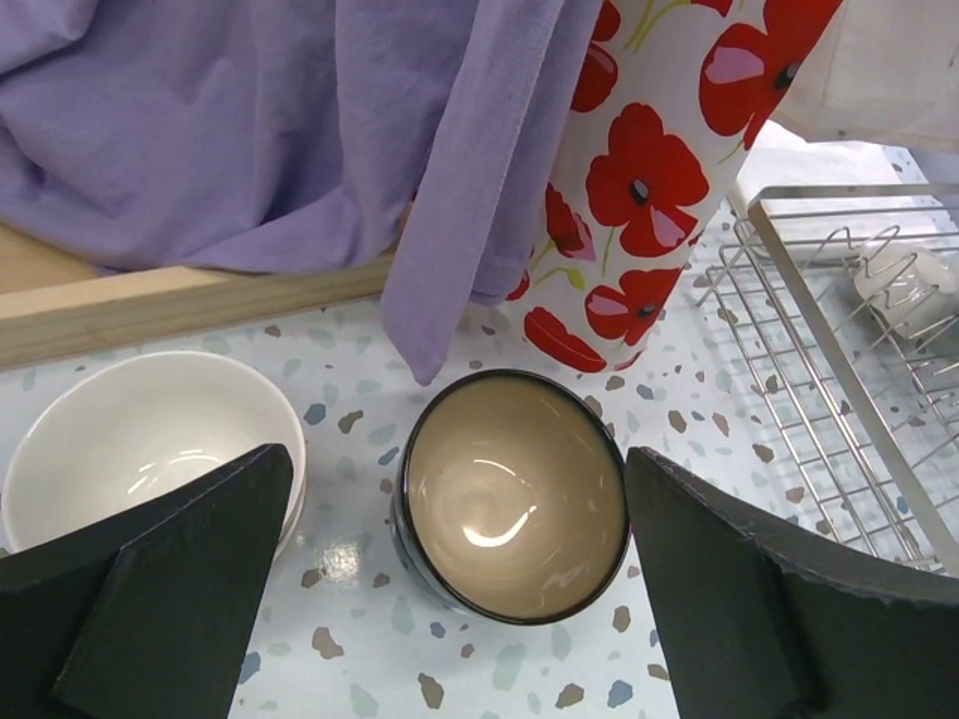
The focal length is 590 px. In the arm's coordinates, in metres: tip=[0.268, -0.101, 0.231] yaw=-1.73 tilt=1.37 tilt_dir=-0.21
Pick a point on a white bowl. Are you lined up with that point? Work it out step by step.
White bowl: pixel (155, 420)
Going straight down, the gripper lands at: (369, 593)
Gap right in the image ≈ -0.118 m
Gap up in the image ≈ 0.066 m
Image right, in the arm's axes = (cos(yaw), sin(yaw)) = (cos(-1.73), sin(-1.73)) = (-0.159, -0.987)
Image up, in the arm's axes = (-sin(yaw), cos(yaw)) = (0.987, -0.159)
Move = gap right × image right + gap up × image up = -0.118 × (-0.159, -0.987) + 0.066 × (0.987, -0.159) = (0.084, 0.106) m
Goal = tip + move = (0.268, -0.101) + (0.084, 0.106) = (0.352, 0.005) m
Distance to move = √(0.084² + 0.106²) = 0.135 m
Lined up (within 0.02 m)? 0.135 ≥ 0.02, so no
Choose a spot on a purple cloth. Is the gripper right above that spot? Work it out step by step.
Purple cloth: pixel (255, 135)
Going straight down, the gripper lands at: (369, 593)
Gap right in the image ≈ -0.094 m
Gap up in the image ≈ 0.205 m
Image right, in the arm's axes = (cos(yaw), sin(yaw)) = (cos(-1.73), sin(-1.73)) = (-0.159, -0.987)
Image up, in the arm's axes = (-sin(yaw), cos(yaw)) = (0.987, -0.159)
Move = gap right × image right + gap up × image up = -0.094 × (-0.159, -0.987) + 0.205 × (0.987, -0.159) = (0.217, 0.060) m
Goal = tip + move = (0.268, -0.101) + (0.217, 0.060) = (0.485, -0.041) m
Distance to move = √(0.217² + 0.060²) = 0.225 m
Lined up (within 0.02 m)? 0.225 ≥ 0.02, so no
